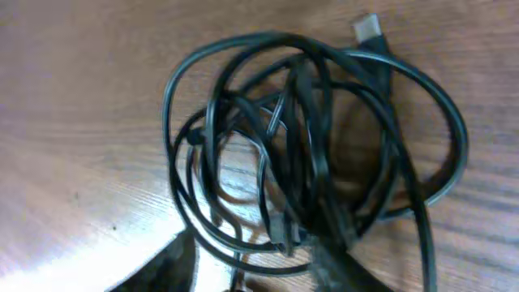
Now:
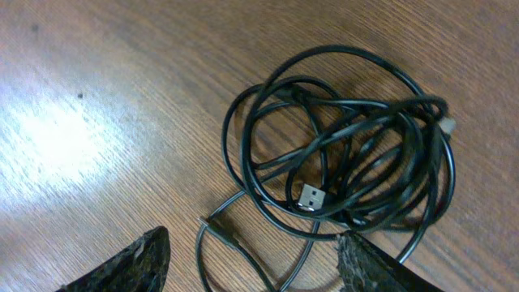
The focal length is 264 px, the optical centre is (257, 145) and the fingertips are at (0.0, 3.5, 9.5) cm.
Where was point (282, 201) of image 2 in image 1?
[266, 243]
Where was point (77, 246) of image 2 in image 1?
out of view
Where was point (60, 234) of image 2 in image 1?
out of view
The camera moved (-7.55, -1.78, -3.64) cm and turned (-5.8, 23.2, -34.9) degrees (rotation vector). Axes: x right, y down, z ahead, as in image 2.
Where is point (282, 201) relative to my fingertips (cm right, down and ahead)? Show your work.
Match in image 1: (266, 243)
Lens distortion: small
With the camera's turn undone = (266, 243) rotated by (5.8, -23.2, 34.9) degrees = (106, 177)
Disparity in x = 106 - 282 = -176 px
Pixels from centre = 106 - 257 = -151 px
Depth = (focal length · move right - pixels from centre · move ahead) / disparity = (264 · (-7.55) - (-151) · (-3.64)) / (-176) = (-1993.2 - 549.64) / (-176) = -2542.84 / (-176) = 14.4 cm
Right of the camera = (x - centre x) · depth / focal length = (282 - 257) · 14.4 / 264 = 1.4 cm
Down from the camera = (y - centre y) · depth / focal length = (201 - 145) · 14.4 / 264 = 3.1 cm
From the fingertips = (right, down, depth) - fingertips = (1.4, 3.1, 14.4) - (0.0, 3.5, 9.5) = (1.4, -0.4, 4.9) cm
Between the fingers? no
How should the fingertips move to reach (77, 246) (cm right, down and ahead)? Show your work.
Match in image 1: out of view, so can't triangulate
Depth ≈ 18.4 cm
Right of the camera ≈ -12.7 cm
Down from the camera ≈ 7.1 cm
From the fingertips = (right, down, depth) - fingertips = (-12.7, 7.1, 18.4) - (0.0, 3.5, 9.5) = (-12.7, 3.6, 8.9) cm
Between the fingers? no
